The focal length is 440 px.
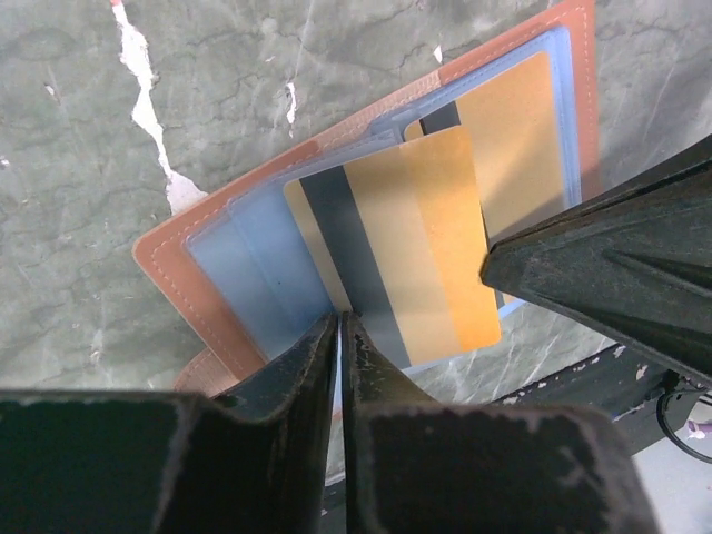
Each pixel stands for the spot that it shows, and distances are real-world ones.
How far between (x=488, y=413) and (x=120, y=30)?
0.11m

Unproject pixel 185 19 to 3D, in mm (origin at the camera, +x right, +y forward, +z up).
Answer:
(-40, 101, 59)

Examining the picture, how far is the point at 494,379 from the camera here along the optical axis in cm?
21.4

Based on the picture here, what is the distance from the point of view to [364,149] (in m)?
0.12

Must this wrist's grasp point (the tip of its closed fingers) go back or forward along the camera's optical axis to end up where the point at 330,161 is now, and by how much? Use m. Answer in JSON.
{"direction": "back", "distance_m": 0.024}

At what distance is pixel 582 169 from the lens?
0.18 metres

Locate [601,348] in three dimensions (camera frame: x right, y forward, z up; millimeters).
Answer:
(140, 245, -45)

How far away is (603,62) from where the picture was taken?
0.522ft

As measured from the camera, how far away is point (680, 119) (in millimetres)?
191

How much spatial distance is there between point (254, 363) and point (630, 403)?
0.863 feet

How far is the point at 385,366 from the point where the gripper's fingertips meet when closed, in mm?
54

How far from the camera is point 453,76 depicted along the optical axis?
0.447ft

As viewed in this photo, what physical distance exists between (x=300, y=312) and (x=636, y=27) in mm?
160

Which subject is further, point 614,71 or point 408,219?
point 614,71

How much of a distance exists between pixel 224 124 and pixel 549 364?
200mm

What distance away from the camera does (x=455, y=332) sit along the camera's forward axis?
155 mm

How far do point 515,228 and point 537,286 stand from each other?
0.03 meters

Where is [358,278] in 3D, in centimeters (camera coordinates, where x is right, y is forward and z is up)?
(0.1, 14.0, -0.3)

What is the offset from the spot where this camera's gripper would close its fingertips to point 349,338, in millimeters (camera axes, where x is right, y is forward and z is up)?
(-3, -36, 1)

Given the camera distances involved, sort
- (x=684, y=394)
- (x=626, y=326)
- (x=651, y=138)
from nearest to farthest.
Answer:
(x=626, y=326) → (x=651, y=138) → (x=684, y=394)

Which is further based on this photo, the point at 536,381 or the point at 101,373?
the point at 536,381

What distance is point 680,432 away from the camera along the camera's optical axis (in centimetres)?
34.6

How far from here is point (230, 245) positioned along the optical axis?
127 millimetres

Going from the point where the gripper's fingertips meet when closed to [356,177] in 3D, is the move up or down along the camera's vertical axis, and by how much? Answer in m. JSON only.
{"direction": "up", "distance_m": 0.045}

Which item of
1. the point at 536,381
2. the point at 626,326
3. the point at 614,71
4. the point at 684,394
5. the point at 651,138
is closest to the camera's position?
the point at 626,326

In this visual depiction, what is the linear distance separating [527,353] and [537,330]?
0.01m

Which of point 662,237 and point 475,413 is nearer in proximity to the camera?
point 475,413
